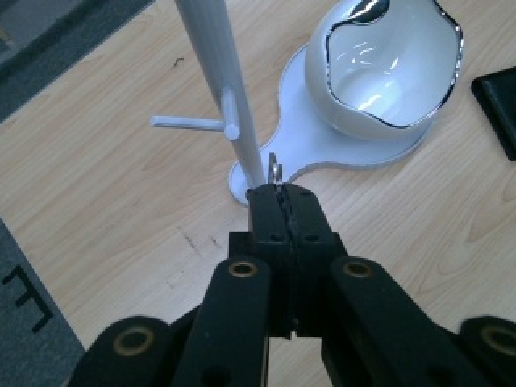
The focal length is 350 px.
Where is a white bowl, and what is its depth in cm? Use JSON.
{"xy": [384, 47], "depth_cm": 35.5}
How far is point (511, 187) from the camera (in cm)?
34.2
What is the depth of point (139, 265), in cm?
36.5
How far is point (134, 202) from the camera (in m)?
0.386
